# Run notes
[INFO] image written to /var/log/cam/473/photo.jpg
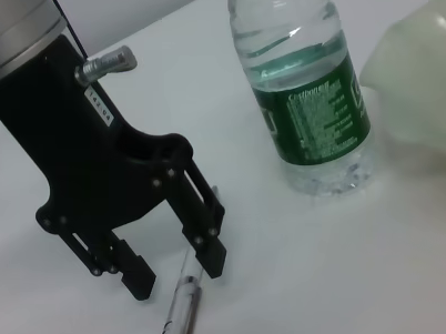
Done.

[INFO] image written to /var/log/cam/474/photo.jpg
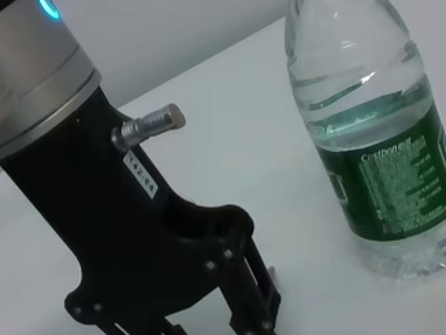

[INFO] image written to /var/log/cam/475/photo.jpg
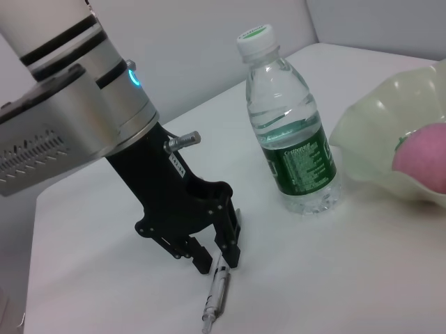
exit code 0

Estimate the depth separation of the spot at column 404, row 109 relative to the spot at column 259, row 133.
6.6 cm
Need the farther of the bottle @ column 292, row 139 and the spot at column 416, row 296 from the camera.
the bottle @ column 292, row 139
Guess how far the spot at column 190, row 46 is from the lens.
78.1 cm
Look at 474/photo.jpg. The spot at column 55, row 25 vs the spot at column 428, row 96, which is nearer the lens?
the spot at column 55, row 25
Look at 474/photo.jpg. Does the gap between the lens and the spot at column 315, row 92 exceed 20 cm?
yes
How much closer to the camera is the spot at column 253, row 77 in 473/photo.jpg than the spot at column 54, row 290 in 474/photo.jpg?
16.9 cm
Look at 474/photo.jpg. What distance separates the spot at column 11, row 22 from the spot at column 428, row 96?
18.9 cm
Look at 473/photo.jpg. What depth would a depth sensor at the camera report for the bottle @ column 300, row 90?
36.8 cm
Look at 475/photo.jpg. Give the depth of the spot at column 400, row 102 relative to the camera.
44.1 cm
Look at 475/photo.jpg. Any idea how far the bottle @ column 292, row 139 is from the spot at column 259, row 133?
3.1 cm
